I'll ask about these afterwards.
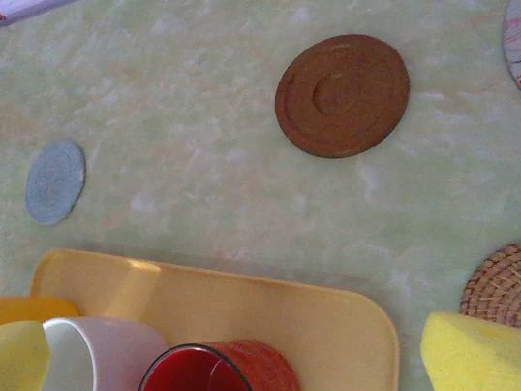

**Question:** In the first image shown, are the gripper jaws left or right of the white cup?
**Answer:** right

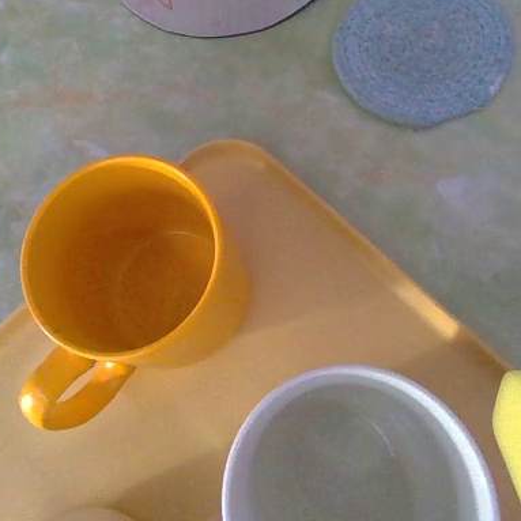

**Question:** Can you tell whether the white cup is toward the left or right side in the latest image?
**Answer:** right

